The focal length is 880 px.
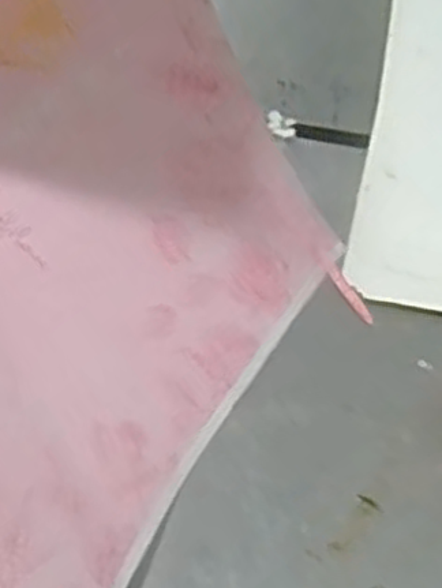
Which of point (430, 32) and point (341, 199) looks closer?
point (341, 199)

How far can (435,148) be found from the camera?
87.7cm

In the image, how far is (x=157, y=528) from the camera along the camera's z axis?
0.62 meters

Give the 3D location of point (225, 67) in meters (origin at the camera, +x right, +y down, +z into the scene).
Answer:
(0.002, -0.171, 0.688)

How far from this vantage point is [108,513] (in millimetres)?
582

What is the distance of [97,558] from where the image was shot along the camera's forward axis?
0.56 meters

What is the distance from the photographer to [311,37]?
0.95 m

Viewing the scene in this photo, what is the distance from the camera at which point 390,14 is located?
0.97 meters

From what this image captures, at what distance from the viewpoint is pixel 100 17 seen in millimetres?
587

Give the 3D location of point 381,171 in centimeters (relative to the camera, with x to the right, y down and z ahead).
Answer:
(14.7, -11.3, 85.8)

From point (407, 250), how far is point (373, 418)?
0.17 metres

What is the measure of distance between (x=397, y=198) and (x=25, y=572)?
502mm

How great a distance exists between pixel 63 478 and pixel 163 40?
311 millimetres

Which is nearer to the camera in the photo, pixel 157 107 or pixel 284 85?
pixel 157 107

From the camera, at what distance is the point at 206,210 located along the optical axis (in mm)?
706

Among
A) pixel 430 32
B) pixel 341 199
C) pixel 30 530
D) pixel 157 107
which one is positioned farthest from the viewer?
pixel 430 32

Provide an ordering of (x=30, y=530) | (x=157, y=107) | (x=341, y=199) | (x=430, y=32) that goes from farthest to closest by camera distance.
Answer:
(x=430, y=32), (x=341, y=199), (x=157, y=107), (x=30, y=530)

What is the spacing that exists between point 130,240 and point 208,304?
0.275 ft

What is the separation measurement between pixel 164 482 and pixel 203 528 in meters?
0.04

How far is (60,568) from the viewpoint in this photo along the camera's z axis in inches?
20.81

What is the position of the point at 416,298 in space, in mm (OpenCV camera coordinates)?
(162, 5, 769)

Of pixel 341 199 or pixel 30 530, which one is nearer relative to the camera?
pixel 30 530

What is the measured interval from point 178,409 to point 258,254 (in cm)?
15.4
